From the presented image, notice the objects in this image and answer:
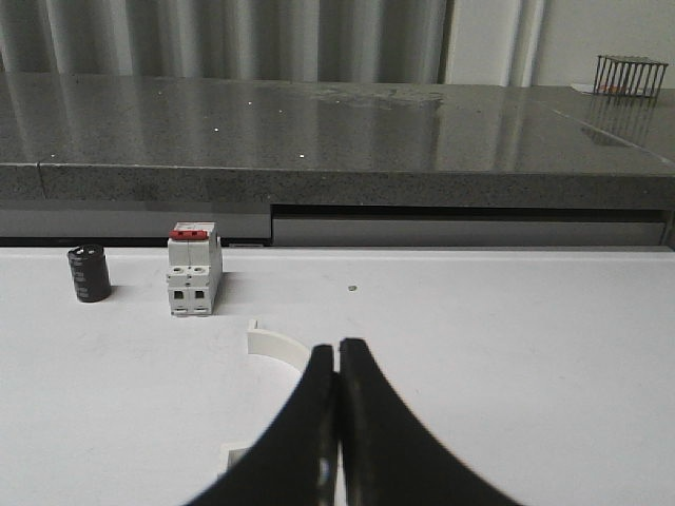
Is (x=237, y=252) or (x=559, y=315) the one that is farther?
(x=237, y=252)

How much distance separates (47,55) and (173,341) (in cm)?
88.3

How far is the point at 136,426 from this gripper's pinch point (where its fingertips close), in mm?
282

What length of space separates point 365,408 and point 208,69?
1.080m

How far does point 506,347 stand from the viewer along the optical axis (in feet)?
1.425

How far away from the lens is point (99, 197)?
1.783ft

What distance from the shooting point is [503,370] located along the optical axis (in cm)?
40.8

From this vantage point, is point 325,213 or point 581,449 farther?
point 325,213

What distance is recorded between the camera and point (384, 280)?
529 millimetres

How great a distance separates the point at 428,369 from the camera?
407 millimetres

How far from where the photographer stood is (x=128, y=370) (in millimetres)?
398

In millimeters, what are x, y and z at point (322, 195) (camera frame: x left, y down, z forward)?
(13, -48, 550)

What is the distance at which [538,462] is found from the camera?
1.079 feet

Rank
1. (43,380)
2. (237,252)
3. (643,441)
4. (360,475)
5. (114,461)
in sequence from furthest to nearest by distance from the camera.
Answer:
(237,252) → (43,380) → (643,441) → (114,461) → (360,475)

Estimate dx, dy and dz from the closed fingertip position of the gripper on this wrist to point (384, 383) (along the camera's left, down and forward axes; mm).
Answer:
(-6, -6, -23)

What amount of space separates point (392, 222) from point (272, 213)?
0.447 ft

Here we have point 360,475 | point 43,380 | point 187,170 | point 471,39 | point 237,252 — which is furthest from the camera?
point 471,39

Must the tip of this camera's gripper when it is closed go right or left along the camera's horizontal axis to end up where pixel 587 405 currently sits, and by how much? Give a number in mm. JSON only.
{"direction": "right", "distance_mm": 179}

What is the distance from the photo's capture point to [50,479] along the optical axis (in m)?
0.308

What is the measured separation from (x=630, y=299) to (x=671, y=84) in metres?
0.886

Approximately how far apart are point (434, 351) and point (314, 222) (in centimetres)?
21.9

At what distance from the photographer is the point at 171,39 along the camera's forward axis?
3.427ft

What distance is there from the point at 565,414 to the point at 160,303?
348 millimetres

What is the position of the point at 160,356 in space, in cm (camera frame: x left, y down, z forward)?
(13.7, 9.2, 41.3)

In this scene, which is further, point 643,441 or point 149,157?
point 149,157

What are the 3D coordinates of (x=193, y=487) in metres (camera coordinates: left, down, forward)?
(0.082, 0.144, 0.306)

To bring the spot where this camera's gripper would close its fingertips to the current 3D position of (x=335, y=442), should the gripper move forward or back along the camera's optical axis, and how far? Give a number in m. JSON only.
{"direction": "back", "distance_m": 0.041}
